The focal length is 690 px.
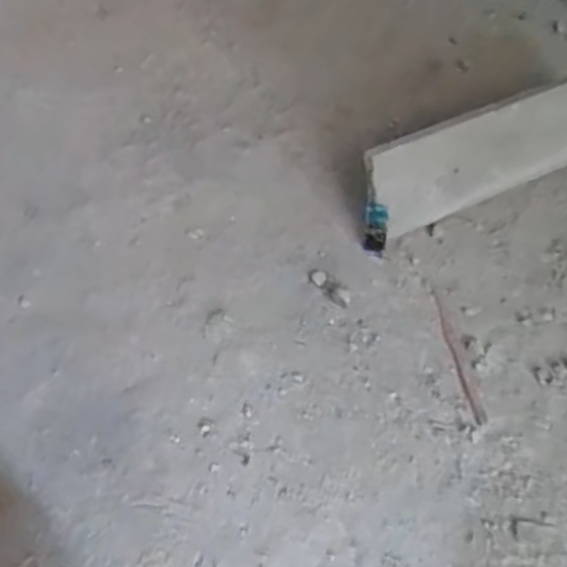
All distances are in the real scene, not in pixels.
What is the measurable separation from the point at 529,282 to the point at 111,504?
18.07 inches

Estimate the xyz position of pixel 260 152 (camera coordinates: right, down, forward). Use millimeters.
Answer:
(-26, -149, 786)

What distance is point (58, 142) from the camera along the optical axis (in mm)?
806

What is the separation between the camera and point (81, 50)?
0.907 m

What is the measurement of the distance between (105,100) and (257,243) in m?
0.282

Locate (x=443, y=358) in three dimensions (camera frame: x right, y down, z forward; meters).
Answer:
(0.154, 0.072, 0.655)

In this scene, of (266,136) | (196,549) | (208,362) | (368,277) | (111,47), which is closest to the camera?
(196,549)

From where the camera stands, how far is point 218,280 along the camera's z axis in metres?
0.695

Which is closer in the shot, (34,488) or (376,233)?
(34,488)

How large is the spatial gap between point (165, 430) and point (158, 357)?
0.237 feet

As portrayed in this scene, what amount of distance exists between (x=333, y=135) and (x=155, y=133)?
0.207 m

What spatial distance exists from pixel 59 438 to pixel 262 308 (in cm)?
21.9

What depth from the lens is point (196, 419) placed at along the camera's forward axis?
60.9 centimetres

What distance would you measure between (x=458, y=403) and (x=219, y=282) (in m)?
0.260

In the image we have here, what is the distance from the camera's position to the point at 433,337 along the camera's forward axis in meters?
0.668

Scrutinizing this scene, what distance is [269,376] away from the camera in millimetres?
631

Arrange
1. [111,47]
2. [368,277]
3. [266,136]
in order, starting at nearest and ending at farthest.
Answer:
[368,277], [266,136], [111,47]

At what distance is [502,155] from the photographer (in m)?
0.706

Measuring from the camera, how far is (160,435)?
0.599m

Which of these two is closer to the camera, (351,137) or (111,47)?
(351,137)

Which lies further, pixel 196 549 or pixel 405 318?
pixel 405 318

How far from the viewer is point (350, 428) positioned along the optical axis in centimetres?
60.6

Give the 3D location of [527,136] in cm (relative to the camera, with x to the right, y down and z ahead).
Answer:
(25.1, -15.2, 70.4)
